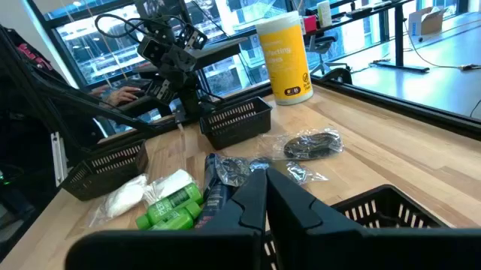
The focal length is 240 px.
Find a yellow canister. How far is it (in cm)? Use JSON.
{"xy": [279, 31], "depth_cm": 56.1}
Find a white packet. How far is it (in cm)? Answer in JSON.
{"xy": [124, 198], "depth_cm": 41.7}
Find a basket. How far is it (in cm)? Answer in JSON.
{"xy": [239, 122], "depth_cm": 50.7}
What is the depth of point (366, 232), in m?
0.04
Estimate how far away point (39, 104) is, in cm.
62.6
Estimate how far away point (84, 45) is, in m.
3.40
